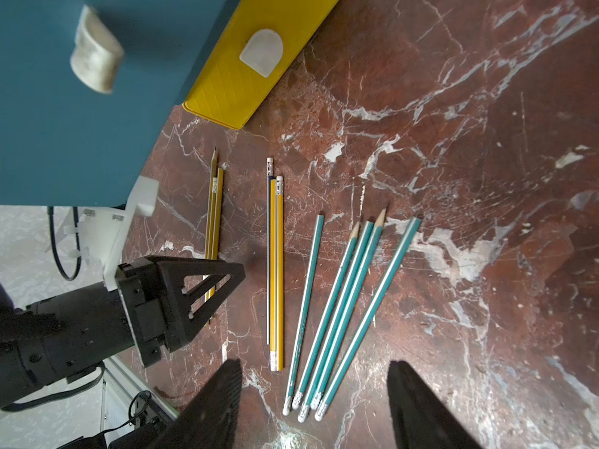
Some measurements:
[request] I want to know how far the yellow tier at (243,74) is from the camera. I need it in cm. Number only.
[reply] 25.8
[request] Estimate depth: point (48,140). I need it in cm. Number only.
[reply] 11.1
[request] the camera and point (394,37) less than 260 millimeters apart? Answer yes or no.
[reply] yes
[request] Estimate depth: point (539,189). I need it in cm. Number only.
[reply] 14.1
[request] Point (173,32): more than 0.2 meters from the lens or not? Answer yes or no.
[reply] no
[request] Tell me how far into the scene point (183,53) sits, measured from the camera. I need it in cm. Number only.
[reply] 10.5
